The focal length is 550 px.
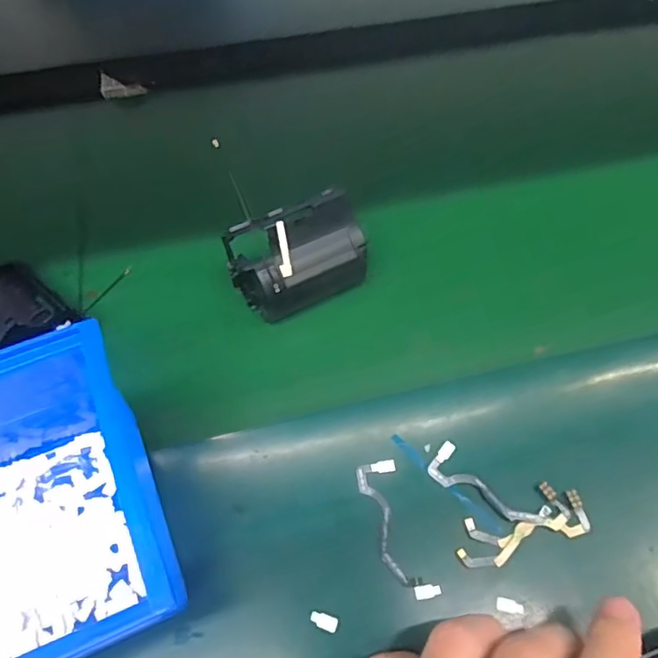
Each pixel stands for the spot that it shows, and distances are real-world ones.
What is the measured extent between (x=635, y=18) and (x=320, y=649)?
0.576 metres

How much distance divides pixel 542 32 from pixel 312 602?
514 mm

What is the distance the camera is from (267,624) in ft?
0.710

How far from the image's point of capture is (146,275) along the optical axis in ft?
1.063

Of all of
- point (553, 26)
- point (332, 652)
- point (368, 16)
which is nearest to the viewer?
point (332, 652)

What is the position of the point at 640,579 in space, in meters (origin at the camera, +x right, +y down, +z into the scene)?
(0.130, 0.104, 0.227)

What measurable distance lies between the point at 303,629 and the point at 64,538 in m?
0.106

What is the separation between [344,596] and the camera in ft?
0.729

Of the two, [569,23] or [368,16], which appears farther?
[368,16]

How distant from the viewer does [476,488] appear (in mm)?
244

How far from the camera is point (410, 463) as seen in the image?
249 millimetres

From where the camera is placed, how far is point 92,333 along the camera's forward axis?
200 millimetres

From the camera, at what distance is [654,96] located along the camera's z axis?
1.858 ft

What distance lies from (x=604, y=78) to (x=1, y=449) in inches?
23.65

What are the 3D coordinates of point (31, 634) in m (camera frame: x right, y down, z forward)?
(-0.114, 0.117, 0.209)

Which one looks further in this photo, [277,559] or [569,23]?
[569,23]

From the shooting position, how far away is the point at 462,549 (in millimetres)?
230

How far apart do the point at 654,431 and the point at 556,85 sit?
0.406 m

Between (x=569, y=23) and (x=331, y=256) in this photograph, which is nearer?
(x=331, y=256)

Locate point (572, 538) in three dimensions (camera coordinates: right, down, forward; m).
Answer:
(0.105, 0.090, 0.235)

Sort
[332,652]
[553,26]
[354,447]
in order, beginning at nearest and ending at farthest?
1. [332,652]
2. [354,447]
3. [553,26]

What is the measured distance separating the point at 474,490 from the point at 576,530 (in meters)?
0.046

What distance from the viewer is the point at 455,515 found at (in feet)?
0.781
